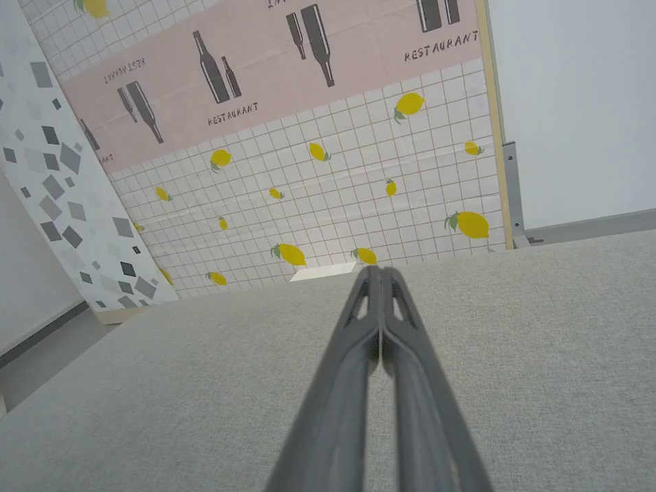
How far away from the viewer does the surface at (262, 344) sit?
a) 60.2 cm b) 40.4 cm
b)
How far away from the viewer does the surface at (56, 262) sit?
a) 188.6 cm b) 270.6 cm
a)
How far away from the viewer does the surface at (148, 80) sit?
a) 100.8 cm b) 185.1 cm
a)
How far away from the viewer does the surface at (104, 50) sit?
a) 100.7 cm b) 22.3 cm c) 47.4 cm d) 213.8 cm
a)
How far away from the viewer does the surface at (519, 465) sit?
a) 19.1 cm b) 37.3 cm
a)
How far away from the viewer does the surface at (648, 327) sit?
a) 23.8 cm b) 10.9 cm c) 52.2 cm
a)
